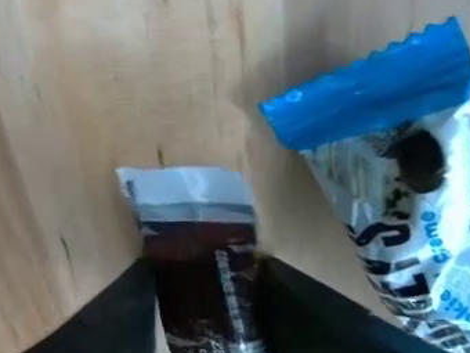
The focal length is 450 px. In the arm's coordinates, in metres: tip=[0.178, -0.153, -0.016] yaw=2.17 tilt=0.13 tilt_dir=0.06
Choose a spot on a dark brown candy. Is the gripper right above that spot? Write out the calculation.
Dark brown candy: at (199, 262)
Where the gripper would land: (215, 275)
Error right in the image ≈ -0.004 m
Error up in the image ≈ 0.014 m
Image right, in the arm's axes = (cos(yaw), sin(yaw)) = (cos(2.17), sin(2.17)) = (-0.564, 0.826)
Image up, in the arm's axes = (-sin(yaw), cos(yaw)) = (-0.826, -0.564)
Move = error right · image right + error up · image up = -0.004 · (-0.564, 0.826) + 0.014 · (-0.826, -0.564) = (-0.009, -0.011) m
New position = tip + move = (0.178, -0.153) + (-0.009, -0.011) = (0.169, -0.164) m
Distance to move = √((-0.009)² + (-0.011)²) = 0.014 m
Lined up (within 0.02 m)? 0.014 < 0.02, so yes
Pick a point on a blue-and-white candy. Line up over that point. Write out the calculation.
Blue-and-white candy: at (414, 213)
Where the gripper would land: (215, 275)
Error right in the image ≈ 0.031 m
Error up in the image ≈ 0.031 m
Image right, in the arm's axes = (cos(yaw), sin(yaw)) = (cos(2.17), sin(2.17)) = (-0.564, 0.826)
Image up, in the arm's axes = (-sin(yaw), cos(yaw)) = (-0.826, -0.564)
Move = error right · image right + error up · image up = 0.031 · (-0.564, 0.826) + 0.031 · (-0.826, -0.564) = (-0.043, 0.008) m
New position = tip + move = (0.178, -0.153) + (-0.043, 0.008) = (0.135, -0.145) m
Distance to move = √((-0.043)² + 0.008²) = 0.044 m
Already lined up (within 0.02 m)? 0.044 ≥ 0.02, so no
